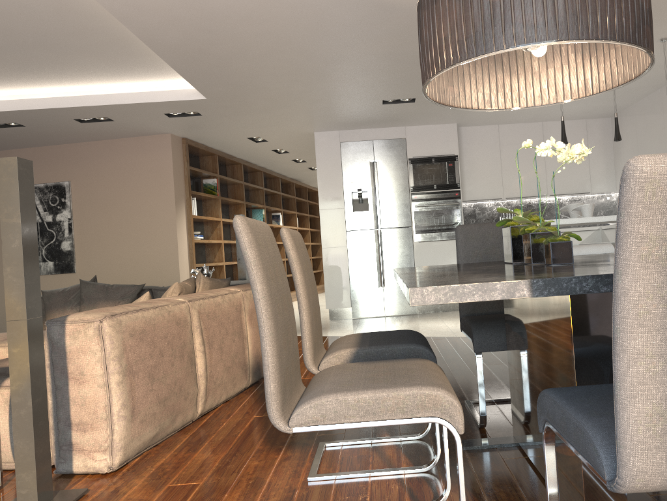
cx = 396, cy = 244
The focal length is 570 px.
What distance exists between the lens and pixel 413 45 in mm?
4647

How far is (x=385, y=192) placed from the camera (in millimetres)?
7608

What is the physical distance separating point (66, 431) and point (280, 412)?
57.2 inches

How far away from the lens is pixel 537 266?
6.13 feet

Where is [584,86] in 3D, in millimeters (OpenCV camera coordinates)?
(719, -604, 2190)

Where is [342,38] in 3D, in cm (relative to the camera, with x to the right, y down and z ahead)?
(-41, -158, 439)

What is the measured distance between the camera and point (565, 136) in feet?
15.9

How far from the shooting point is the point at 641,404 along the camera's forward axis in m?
0.94

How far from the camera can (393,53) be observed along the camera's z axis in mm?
4795

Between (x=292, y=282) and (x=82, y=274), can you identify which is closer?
(x=82, y=274)

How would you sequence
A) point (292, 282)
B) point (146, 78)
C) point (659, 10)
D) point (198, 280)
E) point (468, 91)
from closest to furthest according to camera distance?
point (468, 91)
point (198, 280)
point (659, 10)
point (146, 78)
point (292, 282)

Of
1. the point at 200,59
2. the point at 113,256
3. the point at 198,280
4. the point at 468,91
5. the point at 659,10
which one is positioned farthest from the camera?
the point at 113,256

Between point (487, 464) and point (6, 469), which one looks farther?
point (6, 469)

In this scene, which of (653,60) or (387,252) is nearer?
(653,60)

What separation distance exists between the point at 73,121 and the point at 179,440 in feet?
15.9

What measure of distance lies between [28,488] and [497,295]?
6.14 feet

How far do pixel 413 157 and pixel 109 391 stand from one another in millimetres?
5711

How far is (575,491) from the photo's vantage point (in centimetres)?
166

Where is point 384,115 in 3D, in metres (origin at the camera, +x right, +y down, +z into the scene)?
(-0.14, -1.57, 6.96)

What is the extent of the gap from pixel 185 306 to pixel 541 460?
6.42 feet

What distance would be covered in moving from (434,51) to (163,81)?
4641 mm

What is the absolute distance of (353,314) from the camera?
24.9ft

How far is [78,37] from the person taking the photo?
14.8 ft
